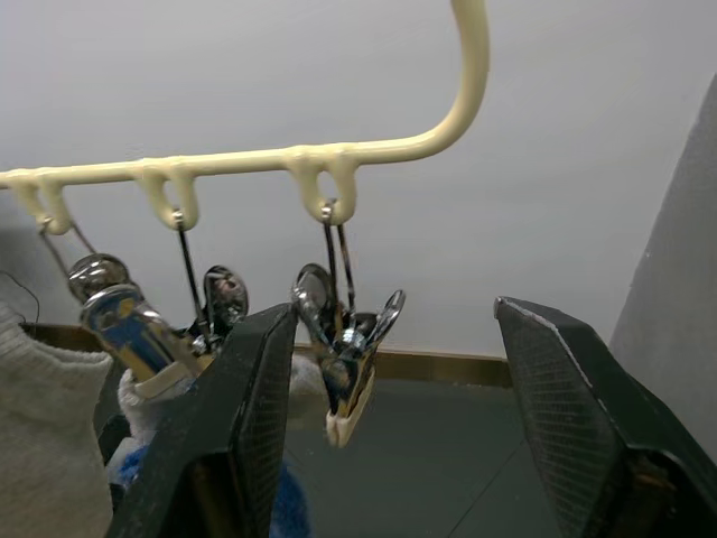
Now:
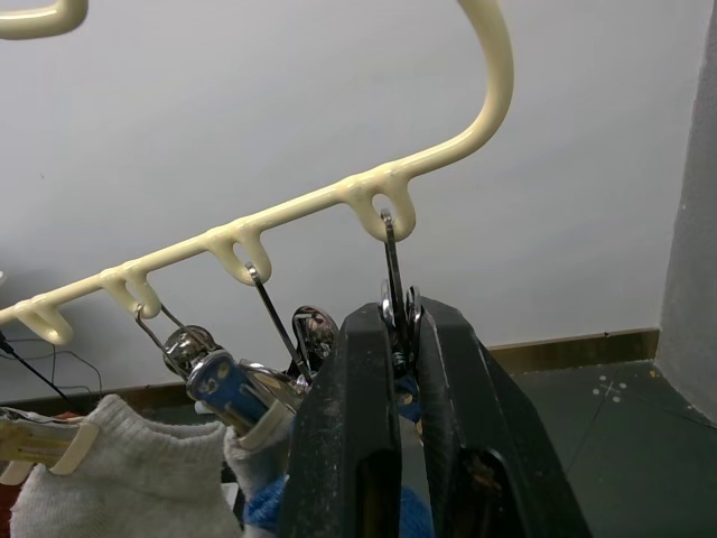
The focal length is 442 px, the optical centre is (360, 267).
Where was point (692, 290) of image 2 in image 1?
[638, 337]
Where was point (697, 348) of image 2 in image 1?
hidden
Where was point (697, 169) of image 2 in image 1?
[667, 223]
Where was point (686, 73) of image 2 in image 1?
[677, 128]
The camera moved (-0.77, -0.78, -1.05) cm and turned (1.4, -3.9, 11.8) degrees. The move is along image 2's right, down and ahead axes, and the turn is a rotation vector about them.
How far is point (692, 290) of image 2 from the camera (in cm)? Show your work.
Match in image 1: (638, 337)
Lens distortion: small
With the camera's turn undone = (638, 337) rotated by (-1.4, 3.9, -11.8) degrees = (693, 287)
Disparity in y = 287 − 290 = -3 px, too small to triangulate
Depth by eye ≈ 83.0 cm
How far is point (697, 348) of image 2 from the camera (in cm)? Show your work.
Match in image 1: hidden, so can't triangulate
Depth by eye ≈ 86.1 cm
